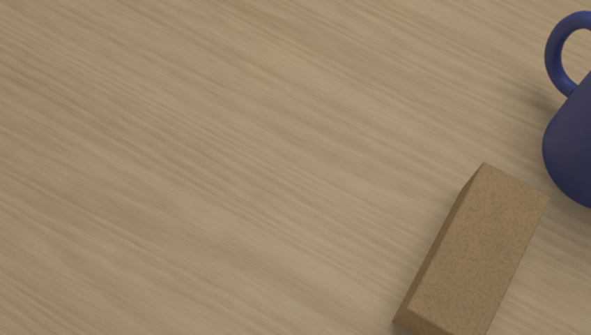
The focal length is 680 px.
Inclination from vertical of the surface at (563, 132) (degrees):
2 deg
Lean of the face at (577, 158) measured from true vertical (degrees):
2 deg
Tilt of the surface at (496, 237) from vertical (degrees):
90 deg
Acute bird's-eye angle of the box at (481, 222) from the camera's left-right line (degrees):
60 deg
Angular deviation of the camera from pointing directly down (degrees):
21 deg
